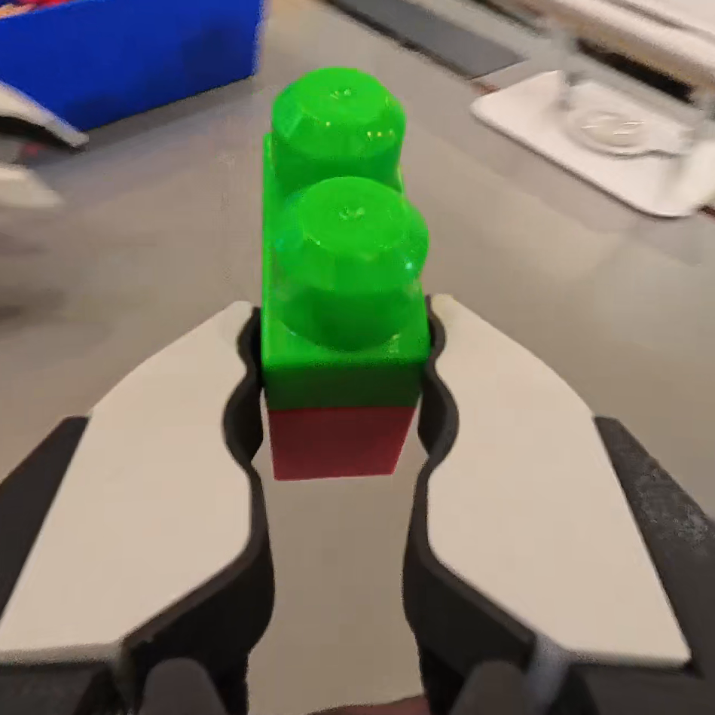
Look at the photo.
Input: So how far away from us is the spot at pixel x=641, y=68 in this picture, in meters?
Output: Approximately 1.892 m.
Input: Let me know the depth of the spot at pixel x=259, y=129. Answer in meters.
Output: Approximately 0.534 m.
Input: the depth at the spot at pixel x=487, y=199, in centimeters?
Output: Approximately 50.5 cm.
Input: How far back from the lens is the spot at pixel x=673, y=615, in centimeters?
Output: Approximately 6.6 cm.
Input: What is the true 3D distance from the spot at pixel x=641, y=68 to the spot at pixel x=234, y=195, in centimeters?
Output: Approximately 188.7 cm.
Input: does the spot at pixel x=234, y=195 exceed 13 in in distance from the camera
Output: Yes.
